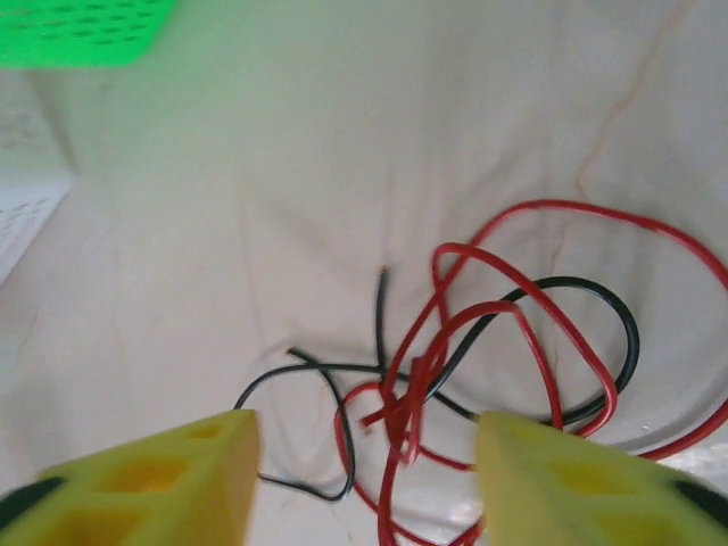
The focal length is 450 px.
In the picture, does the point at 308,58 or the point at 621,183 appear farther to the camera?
the point at 308,58

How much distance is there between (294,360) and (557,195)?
13.8 centimetres

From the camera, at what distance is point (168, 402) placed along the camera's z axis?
0.278 meters

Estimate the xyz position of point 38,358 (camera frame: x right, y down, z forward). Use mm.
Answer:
(-265, 70, 362)

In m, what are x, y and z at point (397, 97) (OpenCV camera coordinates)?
(0.013, -0.065, 0.166)

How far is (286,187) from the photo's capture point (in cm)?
20.0

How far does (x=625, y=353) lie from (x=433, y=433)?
8.0 cm

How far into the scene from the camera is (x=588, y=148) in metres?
0.137

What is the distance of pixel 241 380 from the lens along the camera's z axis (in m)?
0.239

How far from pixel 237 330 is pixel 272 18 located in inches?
5.81

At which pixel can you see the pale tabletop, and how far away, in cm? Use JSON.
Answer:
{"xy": [286, 171], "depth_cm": 19.8}

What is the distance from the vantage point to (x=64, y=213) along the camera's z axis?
30.0 centimetres

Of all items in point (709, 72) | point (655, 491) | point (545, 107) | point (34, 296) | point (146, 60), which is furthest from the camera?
point (34, 296)

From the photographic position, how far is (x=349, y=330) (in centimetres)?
19.6

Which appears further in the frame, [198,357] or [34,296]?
[34,296]

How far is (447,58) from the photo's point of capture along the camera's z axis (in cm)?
15.4

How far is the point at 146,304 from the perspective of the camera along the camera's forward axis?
271mm

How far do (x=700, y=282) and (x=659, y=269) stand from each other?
0.036ft
